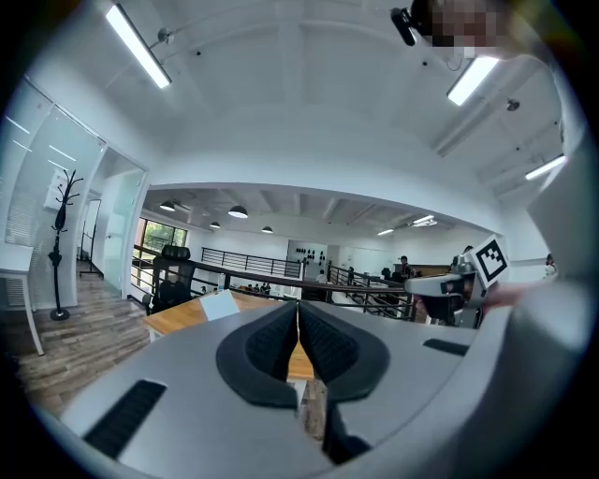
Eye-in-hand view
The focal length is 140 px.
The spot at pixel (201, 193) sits 5.1m from the camera.
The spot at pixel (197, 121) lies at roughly 2.0m from the camera.
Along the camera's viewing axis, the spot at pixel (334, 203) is 5.4m out.
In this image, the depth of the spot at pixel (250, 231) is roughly 7.4m.
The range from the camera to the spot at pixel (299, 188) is 1.8m.
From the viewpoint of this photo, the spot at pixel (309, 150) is 1.8m away.
